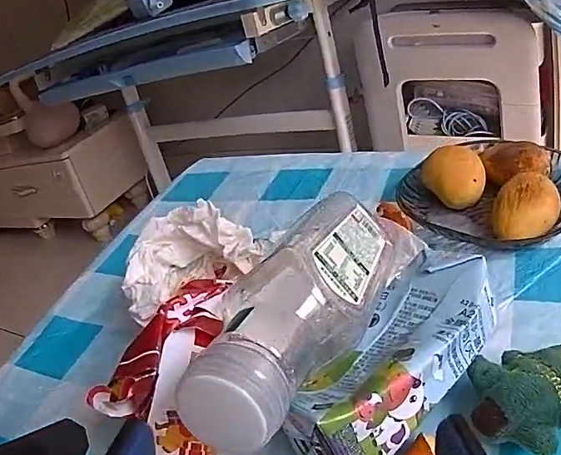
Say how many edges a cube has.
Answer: 12 edges
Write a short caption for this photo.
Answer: An empty plastic bottle lies among crumpled wrappers and a drink carton on a checked tablecloth, with a bowl of fruit nearby.
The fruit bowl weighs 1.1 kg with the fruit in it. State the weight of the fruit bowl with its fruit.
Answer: It weighs 1.1 kg with the fruit in it.
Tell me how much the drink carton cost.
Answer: I can't tell what the carton cost from the photo.
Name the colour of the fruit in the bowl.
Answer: The fruit is yellow-orange, with some brownish patches.
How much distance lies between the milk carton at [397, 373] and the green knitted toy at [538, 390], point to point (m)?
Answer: About 0.066 metres apart.
